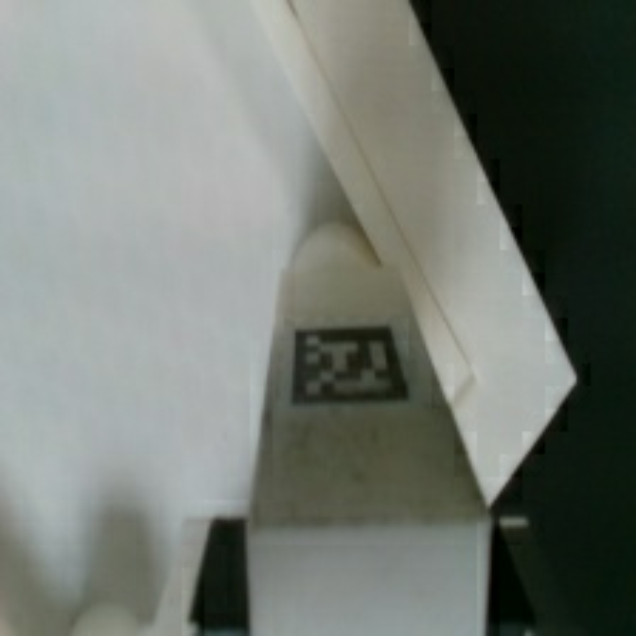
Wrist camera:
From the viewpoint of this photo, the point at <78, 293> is 5.5 in away.
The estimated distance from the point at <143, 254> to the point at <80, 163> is 0.9 in.
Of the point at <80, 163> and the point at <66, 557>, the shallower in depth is the point at <80, 163>.
